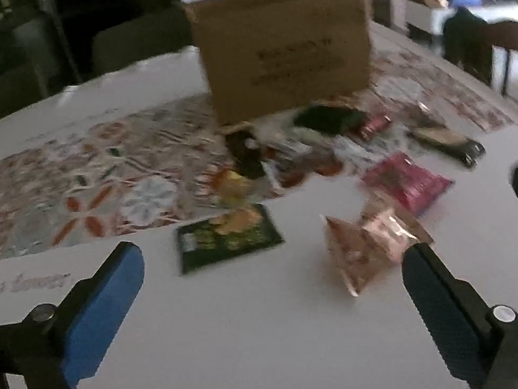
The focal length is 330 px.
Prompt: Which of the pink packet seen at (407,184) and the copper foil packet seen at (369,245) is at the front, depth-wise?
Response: The copper foil packet is nearer.

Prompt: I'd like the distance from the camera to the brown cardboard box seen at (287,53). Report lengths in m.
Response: Roughly 0.401 m.

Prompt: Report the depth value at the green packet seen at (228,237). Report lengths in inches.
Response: It's 11.0 in away.

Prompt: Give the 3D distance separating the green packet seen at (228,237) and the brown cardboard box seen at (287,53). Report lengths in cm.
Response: About 24.1 cm.

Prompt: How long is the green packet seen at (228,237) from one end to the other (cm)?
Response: Probably 9.1 cm.

